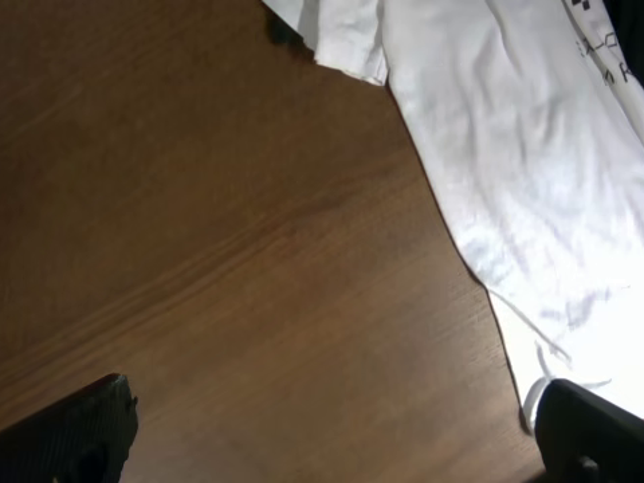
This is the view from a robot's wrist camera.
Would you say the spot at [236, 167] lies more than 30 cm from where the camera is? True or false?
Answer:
true
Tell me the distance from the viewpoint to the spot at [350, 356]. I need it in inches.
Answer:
14.7 in
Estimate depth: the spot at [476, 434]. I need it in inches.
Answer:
15.2 in
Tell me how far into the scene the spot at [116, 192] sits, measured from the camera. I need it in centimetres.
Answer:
35.1 cm
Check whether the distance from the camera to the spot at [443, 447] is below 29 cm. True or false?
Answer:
false
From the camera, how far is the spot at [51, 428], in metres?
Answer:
0.070 m
